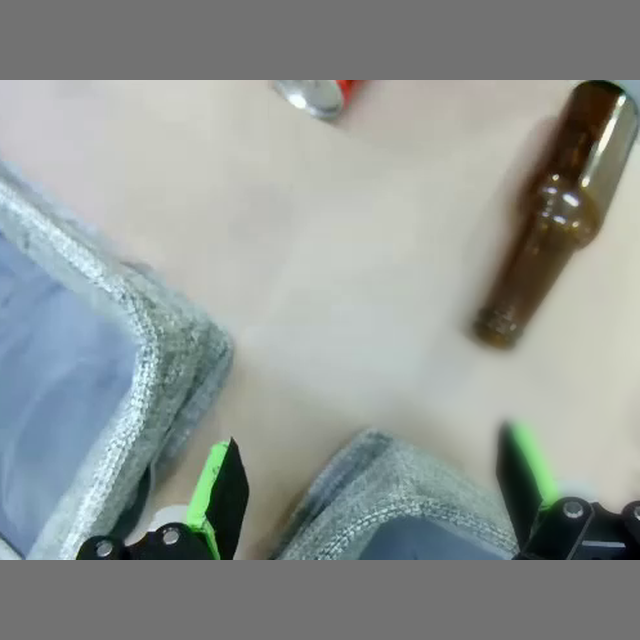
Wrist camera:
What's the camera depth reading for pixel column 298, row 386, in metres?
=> Roughly 0.246 metres.
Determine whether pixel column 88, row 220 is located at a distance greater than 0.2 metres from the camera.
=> Yes.
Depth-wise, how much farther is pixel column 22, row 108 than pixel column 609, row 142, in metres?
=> Roughly 0.073 metres.
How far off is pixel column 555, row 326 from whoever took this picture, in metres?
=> Roughly 0.241 metres.
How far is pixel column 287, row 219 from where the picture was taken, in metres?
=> Roughly 0.263 metres.
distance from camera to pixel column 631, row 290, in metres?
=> Roughly 0.239 metres.
